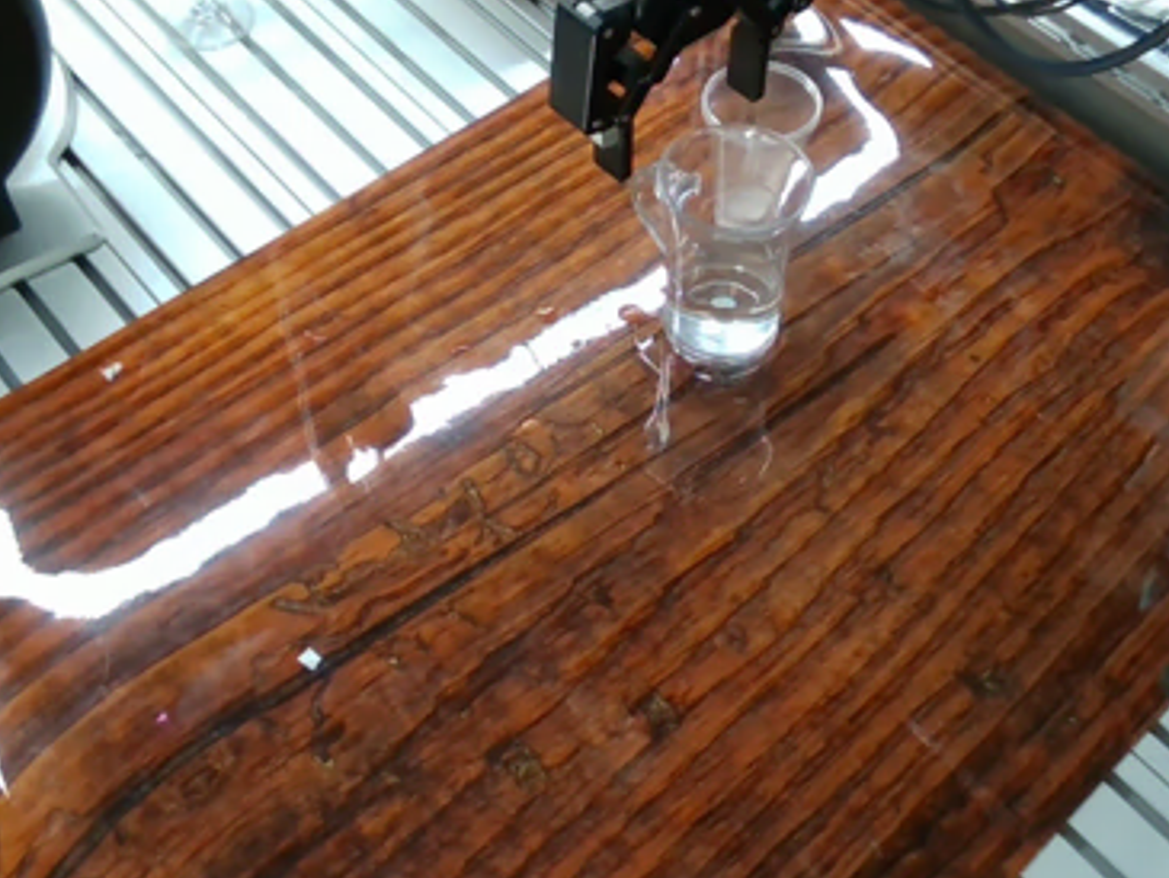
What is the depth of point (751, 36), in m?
0.739
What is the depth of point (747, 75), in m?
0.756
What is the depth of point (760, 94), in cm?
75.9
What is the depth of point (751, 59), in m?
0.747
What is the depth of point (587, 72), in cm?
65.4
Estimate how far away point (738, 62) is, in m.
0.757
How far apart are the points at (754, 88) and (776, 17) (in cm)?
4.4
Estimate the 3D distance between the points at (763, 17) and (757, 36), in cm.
2.8
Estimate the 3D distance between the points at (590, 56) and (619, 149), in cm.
6.9
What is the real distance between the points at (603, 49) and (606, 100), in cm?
3.7
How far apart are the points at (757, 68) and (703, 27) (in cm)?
6.5
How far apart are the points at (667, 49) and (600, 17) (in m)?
0.047
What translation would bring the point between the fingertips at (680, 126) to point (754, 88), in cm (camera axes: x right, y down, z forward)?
3.8, -2.1, 0.9
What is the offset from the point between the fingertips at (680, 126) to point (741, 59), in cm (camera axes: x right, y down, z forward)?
3.1, -3.5, 0.5
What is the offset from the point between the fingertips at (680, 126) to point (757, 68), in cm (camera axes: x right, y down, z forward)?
3.9, -2.9, -0.1
